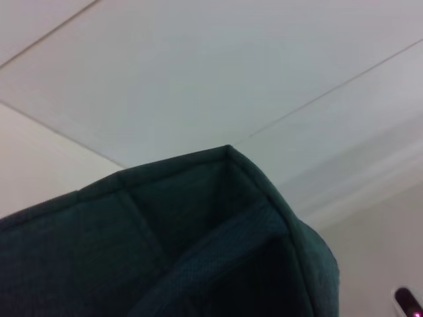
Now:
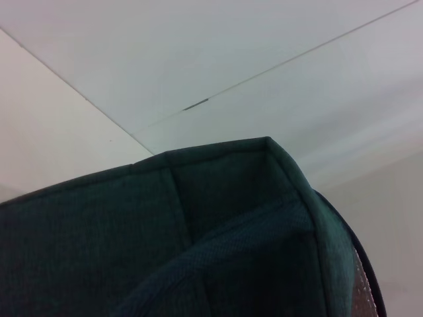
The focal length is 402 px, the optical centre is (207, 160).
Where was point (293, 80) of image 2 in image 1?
[313, 120]
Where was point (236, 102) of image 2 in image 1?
[259, 145]
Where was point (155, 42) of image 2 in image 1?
[174, 111]
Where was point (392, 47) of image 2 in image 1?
[411, 77]
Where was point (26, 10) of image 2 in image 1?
[57, 105]
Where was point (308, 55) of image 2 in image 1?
[324, 97]
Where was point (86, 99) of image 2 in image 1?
[117, 164]
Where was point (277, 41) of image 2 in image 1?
[291, 92]
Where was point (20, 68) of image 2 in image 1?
[56, 154]
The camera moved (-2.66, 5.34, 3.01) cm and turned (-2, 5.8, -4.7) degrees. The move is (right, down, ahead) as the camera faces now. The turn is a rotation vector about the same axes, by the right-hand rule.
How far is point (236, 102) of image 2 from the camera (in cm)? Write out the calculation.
Same point in image 1: (259, 145)
Lens distortion: small
Without the rotation = (259, 145) rotated by (2, -5.8, 4.7) degrees = (220, 134)
Disparity in y = 134 − 102 = 32 px
Pixels from centre = 134 − 160 = -26 px
Depth = (focal length × move down − pixels from centre × move ahead) ÷ disparity = (402 × 5.34 − (-26) × 3.01) ÷ 32 = (2146.68 − (-78.26)) ÷ 32 = 2224.94 ÷ 32 = 69.5 cm
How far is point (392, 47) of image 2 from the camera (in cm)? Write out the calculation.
Same point in image 1: (411, 77)
Lens distortion: small
Without the rotation = (411, 77) rotated by (2, -5.8, 4.7) degrees = (370, 81)
Disparity in y = 81 − 47 = 34 px
Pixels from centre = 81 − 160 = -79 px
Depth = (focal length × move down − pixels from centre × move ahead) ÷ disparity = (402 × 5.34 − (-79) × 3.01) ÷ 34 = (2146.68 − (-237.79)) ÷ 34 = 2384.47 ÷ 34 = 70.1 cm
